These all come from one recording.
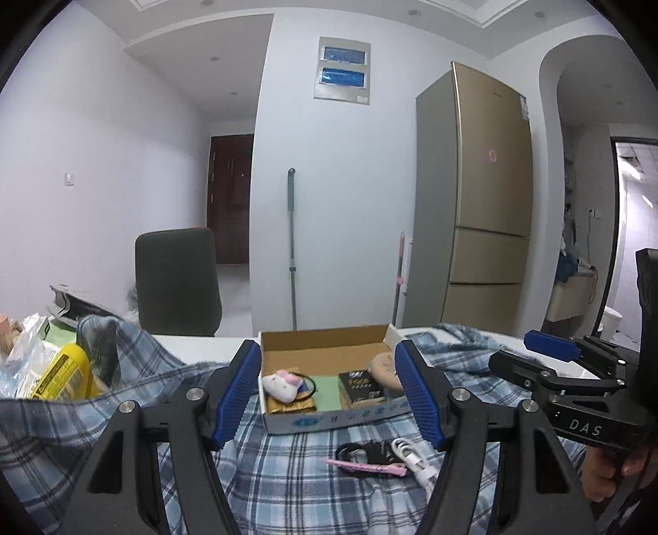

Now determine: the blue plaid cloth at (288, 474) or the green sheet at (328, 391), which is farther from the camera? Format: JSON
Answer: {"estimate": "green sheet"}
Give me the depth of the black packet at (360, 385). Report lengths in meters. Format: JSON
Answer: {"estimate_m": 0.322}
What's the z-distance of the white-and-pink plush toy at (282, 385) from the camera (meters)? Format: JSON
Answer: {"estimate_m": 0.270}
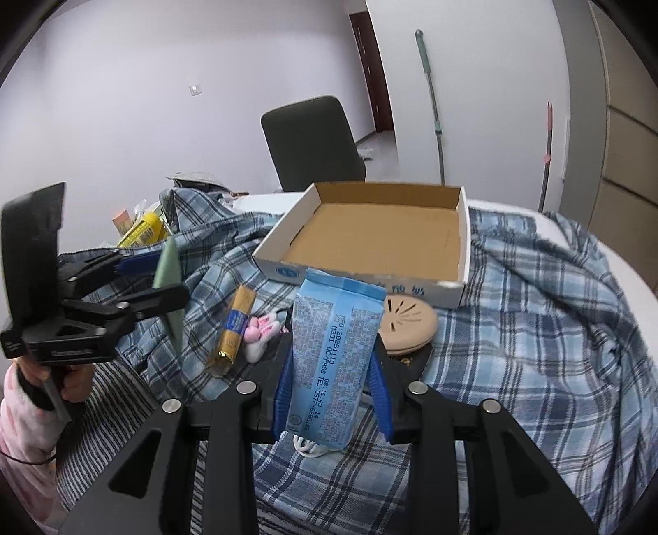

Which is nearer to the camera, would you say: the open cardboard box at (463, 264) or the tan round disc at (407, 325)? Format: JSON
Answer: {"estimate": "tan round disc"}
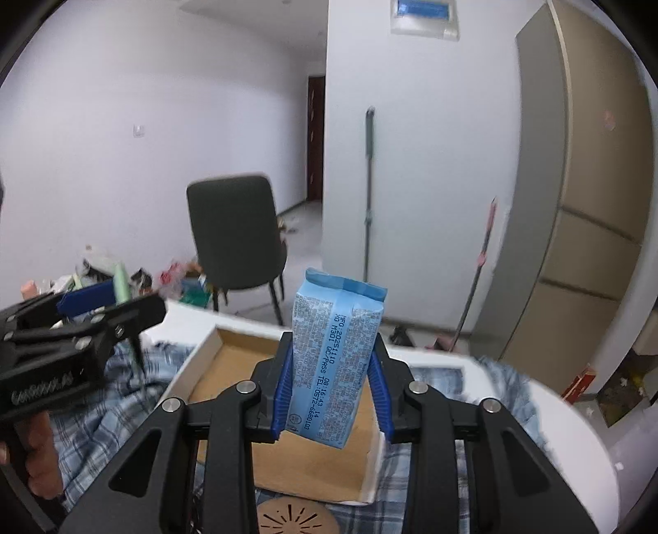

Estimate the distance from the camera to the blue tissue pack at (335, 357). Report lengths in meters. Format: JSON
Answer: {"estimate_m": 0.097}
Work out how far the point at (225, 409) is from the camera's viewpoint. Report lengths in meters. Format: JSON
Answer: {"estimate_m": 0.062}
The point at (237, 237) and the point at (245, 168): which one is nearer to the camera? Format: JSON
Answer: {"estimate": "point at (237, 237)"}
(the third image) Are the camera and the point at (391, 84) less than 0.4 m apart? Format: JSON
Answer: {"estimate": false}
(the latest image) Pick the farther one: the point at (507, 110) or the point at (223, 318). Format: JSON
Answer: {"estimate": "point at (507, 110)"}
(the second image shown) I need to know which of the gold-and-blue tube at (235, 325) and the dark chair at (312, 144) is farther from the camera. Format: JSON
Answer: {"estimate": "dark chair"}
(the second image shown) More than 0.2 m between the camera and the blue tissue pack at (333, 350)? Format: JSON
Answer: {"estimate": false}
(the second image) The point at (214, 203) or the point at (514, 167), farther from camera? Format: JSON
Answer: {"estimate": "point at (514, 167)"}
